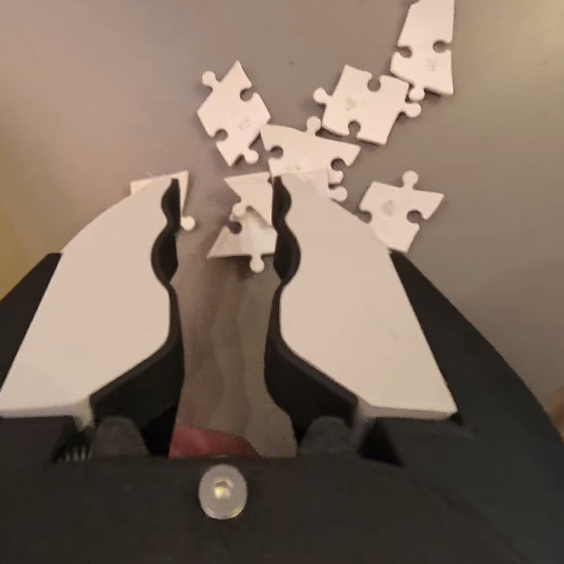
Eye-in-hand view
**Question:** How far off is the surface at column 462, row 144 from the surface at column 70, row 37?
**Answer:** About 7 inches.

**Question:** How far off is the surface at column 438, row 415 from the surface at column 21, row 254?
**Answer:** About 7 inches.

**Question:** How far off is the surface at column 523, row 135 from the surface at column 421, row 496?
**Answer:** About 6 inches.

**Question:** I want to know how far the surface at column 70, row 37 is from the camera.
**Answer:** About 6 inches.

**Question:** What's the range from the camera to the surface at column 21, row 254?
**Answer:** About 6 inches.

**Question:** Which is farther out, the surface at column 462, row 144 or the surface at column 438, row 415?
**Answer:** The surface at column 462, row 144.

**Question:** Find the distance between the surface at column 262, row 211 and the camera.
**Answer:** About 6 inches.

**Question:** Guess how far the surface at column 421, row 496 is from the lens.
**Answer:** About 2 inches.

